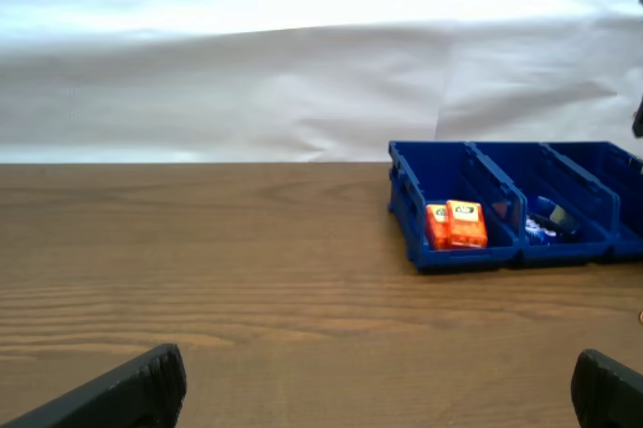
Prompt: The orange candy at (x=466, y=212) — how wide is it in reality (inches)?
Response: 1.4

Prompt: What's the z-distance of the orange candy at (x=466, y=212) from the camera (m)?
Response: 0.406

